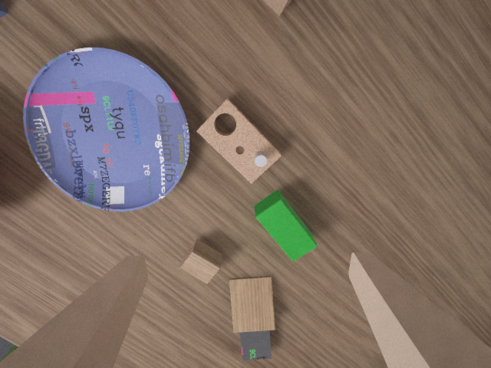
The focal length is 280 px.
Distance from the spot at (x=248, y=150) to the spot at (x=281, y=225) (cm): 9.1
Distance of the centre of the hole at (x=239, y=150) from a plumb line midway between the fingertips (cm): 0.6
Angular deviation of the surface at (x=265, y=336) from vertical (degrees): 90
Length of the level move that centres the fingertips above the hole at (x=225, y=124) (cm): 3.2
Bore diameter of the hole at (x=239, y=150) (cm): 0.9
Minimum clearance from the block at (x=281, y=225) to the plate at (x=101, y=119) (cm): 9.2
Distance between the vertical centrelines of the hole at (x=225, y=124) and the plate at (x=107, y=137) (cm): 12.4
